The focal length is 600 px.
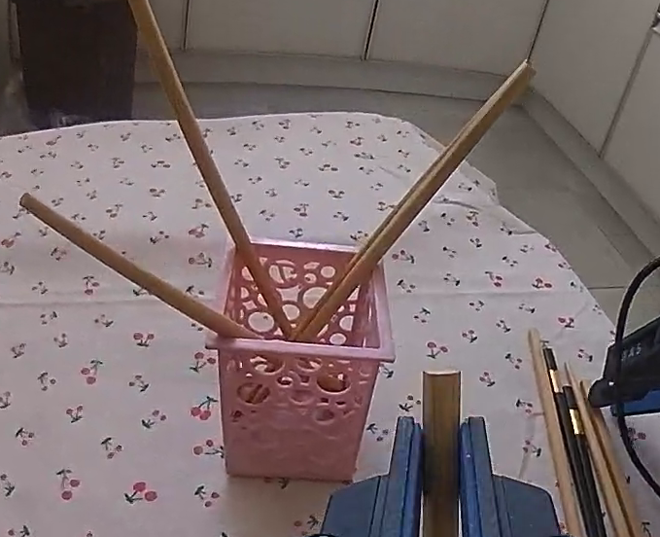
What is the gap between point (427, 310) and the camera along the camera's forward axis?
413 mm

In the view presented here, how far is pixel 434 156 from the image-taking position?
579 millimetres

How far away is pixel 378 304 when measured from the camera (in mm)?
264

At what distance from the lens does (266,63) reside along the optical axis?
4.118 feet

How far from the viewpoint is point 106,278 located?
39.7 cm

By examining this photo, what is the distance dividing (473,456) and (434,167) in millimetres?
187

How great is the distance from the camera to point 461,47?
1294mm

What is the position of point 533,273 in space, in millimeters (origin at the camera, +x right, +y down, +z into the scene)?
(163, 4, 465)

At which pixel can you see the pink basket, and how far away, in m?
(304,405), 0.258 m

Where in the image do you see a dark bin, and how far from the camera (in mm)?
(76, 45), 875 mm

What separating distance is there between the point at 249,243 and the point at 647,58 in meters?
0.949

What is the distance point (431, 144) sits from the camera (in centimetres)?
61.8

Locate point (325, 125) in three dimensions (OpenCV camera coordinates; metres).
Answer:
(-0.008, -0.146, 0.603)

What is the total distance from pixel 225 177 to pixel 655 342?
369 millimetres

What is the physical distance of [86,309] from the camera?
374mm

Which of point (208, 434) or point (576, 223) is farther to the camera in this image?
point (576, 223)

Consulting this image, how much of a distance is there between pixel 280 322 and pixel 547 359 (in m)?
0.193

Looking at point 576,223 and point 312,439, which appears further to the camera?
point 576,223
